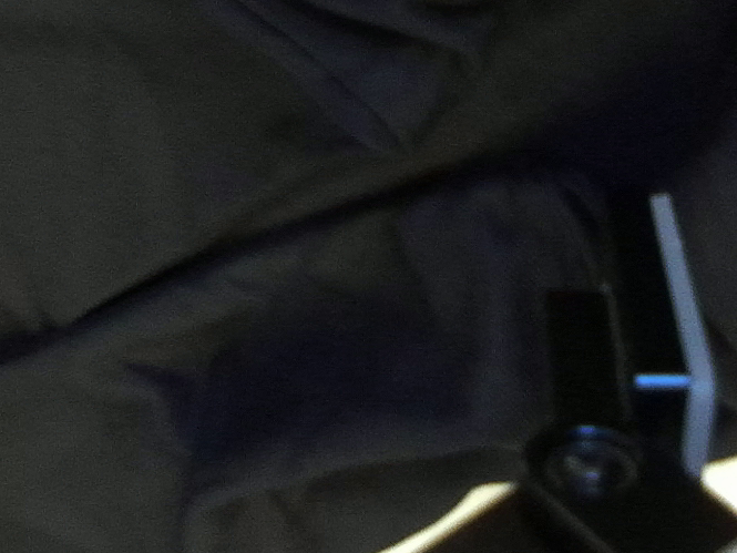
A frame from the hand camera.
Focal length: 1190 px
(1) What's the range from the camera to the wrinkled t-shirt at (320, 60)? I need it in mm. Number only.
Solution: 199
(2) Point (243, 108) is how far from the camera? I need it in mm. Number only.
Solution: 242
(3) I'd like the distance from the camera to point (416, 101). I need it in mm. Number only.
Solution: 199
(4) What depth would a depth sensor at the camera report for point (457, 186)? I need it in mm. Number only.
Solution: 229
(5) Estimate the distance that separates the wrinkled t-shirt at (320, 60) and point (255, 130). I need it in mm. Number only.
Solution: 47
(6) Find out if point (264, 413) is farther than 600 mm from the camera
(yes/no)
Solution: No.
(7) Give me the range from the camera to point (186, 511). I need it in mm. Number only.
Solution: 278
